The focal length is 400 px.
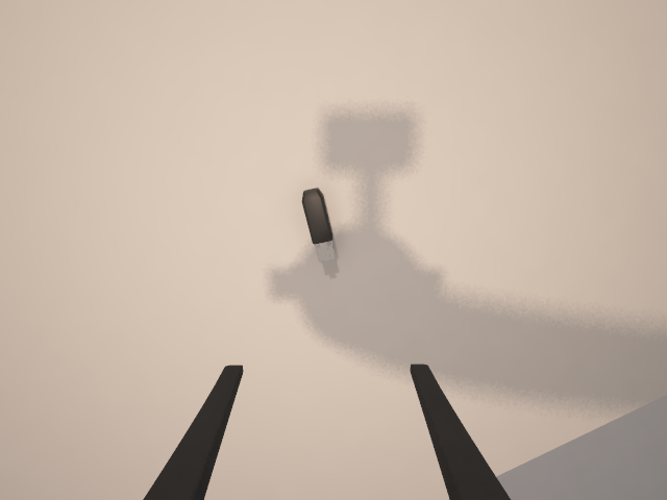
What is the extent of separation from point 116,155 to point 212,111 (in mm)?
78

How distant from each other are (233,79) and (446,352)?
0.27 metres

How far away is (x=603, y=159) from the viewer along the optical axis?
28.2cm

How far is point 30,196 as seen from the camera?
29.4cm

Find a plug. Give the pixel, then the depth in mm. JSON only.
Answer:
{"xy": [318, 223], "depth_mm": 288}

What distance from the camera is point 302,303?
325 mm

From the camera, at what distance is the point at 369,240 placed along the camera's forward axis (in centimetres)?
30.5

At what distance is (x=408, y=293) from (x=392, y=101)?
147 millimetres

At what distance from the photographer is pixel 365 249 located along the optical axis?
0.31 m

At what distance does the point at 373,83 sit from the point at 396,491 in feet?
1.25

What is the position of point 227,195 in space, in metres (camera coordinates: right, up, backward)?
(-0.078, 0.040, -0.293)

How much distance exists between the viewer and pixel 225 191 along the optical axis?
292 millimetres

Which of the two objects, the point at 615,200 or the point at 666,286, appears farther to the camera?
the point at 666,286

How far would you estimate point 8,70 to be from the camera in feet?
0.86

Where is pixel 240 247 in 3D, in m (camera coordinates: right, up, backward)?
(-0.072, 0.002, -0.307)

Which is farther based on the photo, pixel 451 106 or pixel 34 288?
pixel 34 288

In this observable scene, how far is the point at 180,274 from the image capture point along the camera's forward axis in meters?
0.32

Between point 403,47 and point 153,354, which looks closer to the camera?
point 403,47
